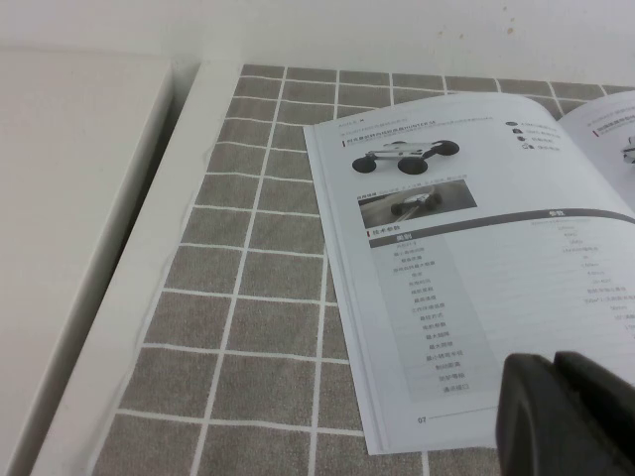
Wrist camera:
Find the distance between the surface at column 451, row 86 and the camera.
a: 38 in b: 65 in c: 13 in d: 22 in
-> d
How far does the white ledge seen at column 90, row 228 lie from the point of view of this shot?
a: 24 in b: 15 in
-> b
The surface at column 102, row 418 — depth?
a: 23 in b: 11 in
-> b
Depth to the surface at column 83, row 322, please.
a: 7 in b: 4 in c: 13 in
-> c
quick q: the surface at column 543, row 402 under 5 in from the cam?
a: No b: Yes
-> b
